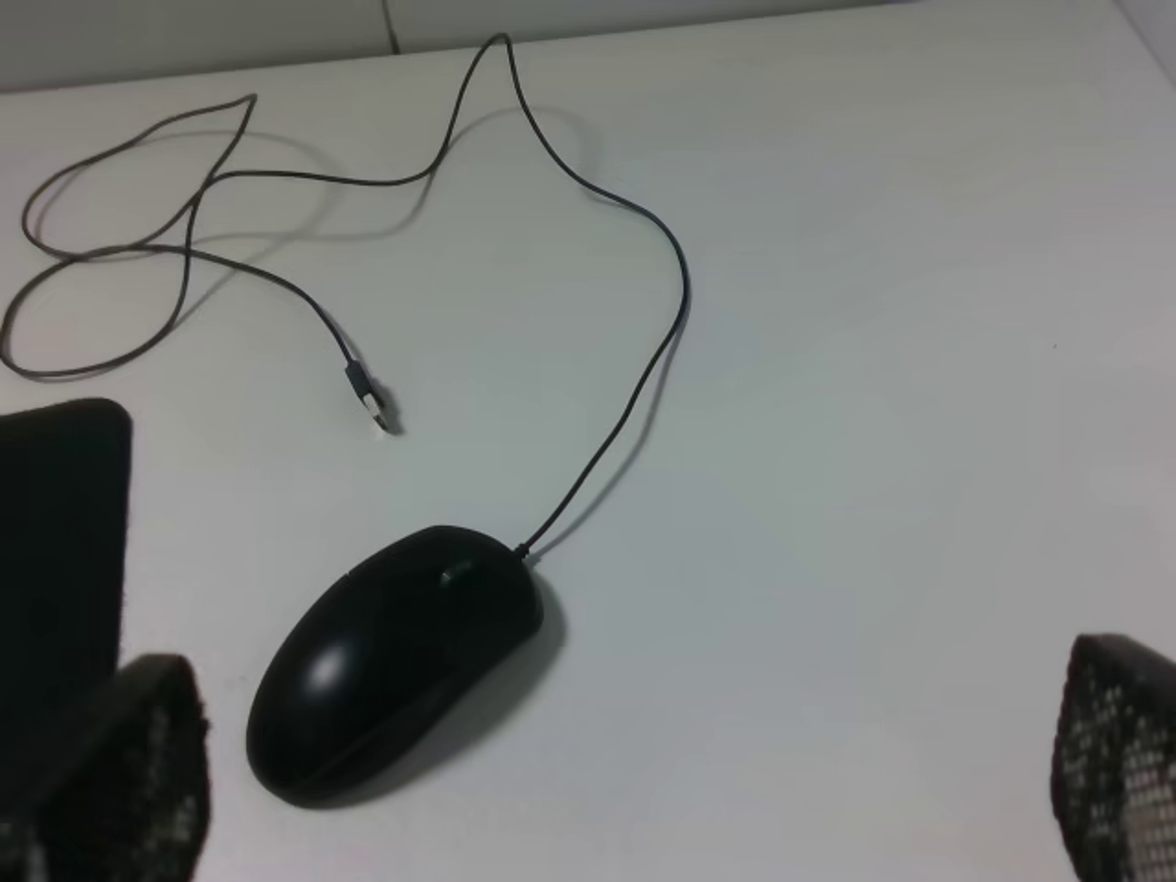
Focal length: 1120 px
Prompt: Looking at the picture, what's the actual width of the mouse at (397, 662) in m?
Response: around 0.058 meters

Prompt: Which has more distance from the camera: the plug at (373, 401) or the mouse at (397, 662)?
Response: the plug

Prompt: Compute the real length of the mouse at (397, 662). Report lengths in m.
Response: around 0.112 meters

